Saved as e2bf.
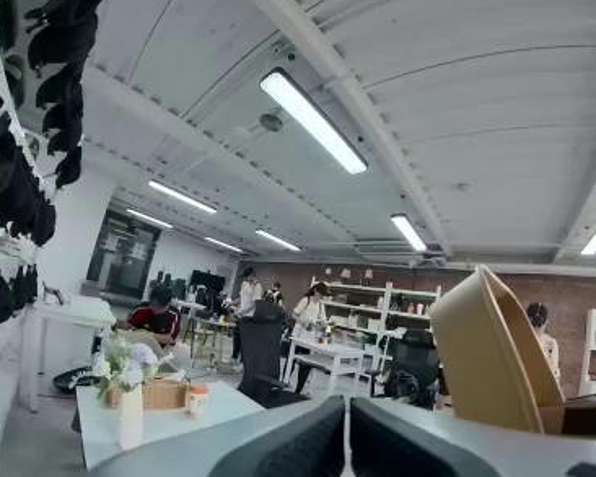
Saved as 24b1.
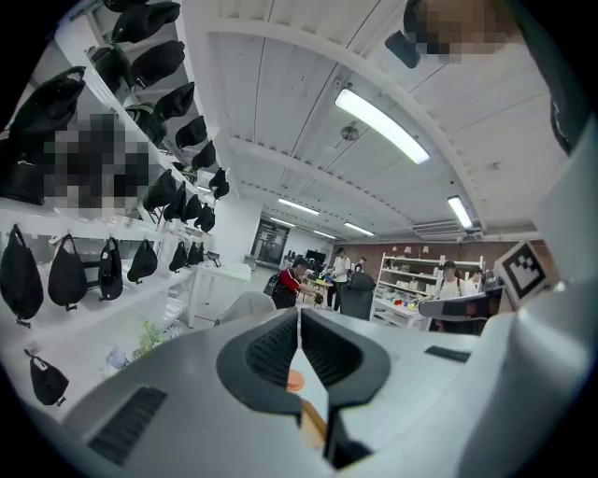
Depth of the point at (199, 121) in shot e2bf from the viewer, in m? 2.83
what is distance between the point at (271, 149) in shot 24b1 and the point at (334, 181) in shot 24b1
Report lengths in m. 1.40
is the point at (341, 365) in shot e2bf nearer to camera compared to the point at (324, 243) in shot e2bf yes
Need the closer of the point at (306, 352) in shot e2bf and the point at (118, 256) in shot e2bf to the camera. point at (306, 352) in shot e2bf
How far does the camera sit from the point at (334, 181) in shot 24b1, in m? 2.76
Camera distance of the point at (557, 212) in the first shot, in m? 2.12
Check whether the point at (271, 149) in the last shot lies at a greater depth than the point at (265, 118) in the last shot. yes
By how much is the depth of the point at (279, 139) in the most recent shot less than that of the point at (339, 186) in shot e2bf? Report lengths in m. 1.36
